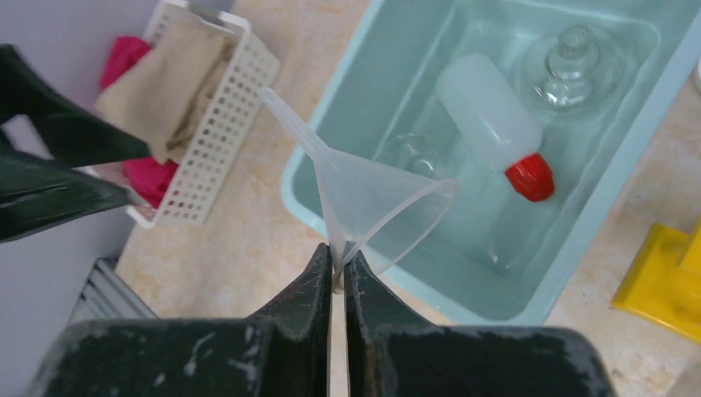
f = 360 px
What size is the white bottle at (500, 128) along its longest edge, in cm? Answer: 15.2 cm.
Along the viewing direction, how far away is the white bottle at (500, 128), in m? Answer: 0.315 m.
